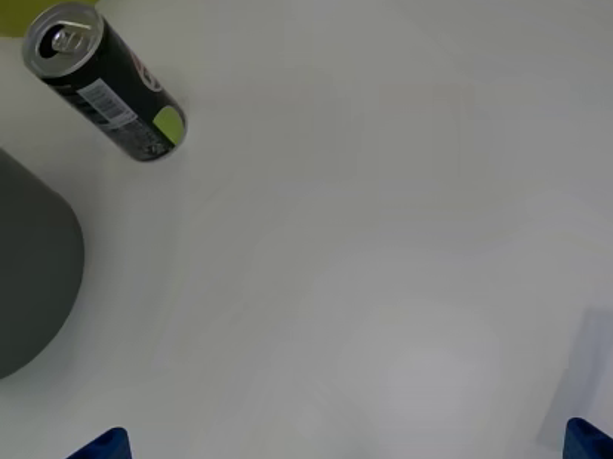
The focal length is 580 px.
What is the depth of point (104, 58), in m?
0.331
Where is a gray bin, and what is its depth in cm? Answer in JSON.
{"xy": [30, 274], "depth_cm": 35.8}
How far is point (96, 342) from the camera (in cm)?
38.5
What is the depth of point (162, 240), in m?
0.397
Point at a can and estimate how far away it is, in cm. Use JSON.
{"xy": [107, 85], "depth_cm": 34.1}
